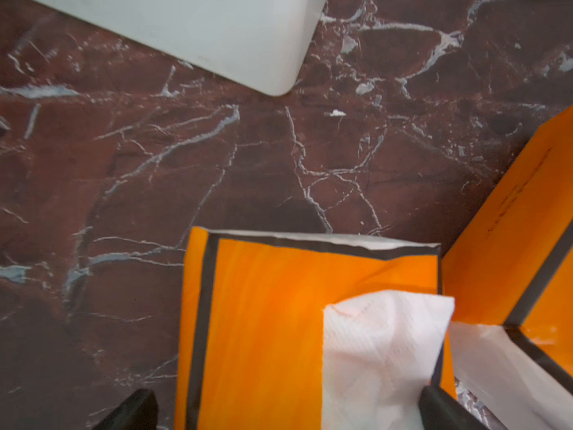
Operator: Work out how much the end effector should move sideways and vertically to point at the white tissue at (384, 330).
1. left 2.9 centimeters, up 2.8 centimeters 2. right 2.9 centimeters, down 2.8 centimeters 3. left 2.9 centimeters, down 2.8 centimeters 4. right 2.9 centimeters, up 2.8 centimeters
Robot: 4
Operator: How much space is there between your fingertips and the tissue box at (567, 250)?
1. 10.8 centimeters 2. 7.7 centimeters 3. 5.5 centimeters 4. 3.9 centimeters
Robot: 1
